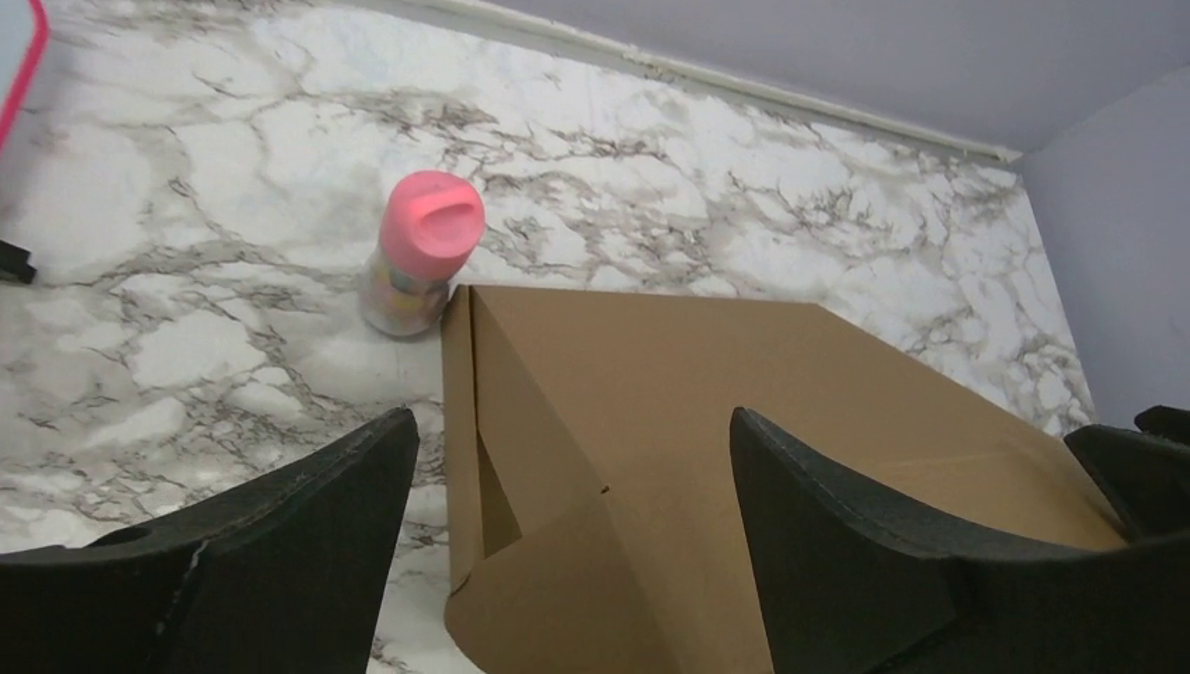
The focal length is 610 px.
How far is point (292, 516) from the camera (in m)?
0.087
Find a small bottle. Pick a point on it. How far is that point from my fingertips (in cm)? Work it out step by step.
Where the fingertips would meet: pixel (571, 421), depth ≈ 14.9 cm
Small bottle: pixel (431, 228), depth ≈ 25.7 cm
Ahead = object depth − fingertip depth = 25.7 − 14.9 = 10.8 cm
Right of the fingertips ≈ -6.4 cm
Down from the fingertips ≈ -6.8 cm
Straight-line distance = √(ahead² + right² + down²) = √(10.8² + (-6.4)² + (-6.8)²) = 14.3 cm
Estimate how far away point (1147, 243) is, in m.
0.652
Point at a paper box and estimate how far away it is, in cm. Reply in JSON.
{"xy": [601, 379], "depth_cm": 26.5}
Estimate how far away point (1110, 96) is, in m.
0.671
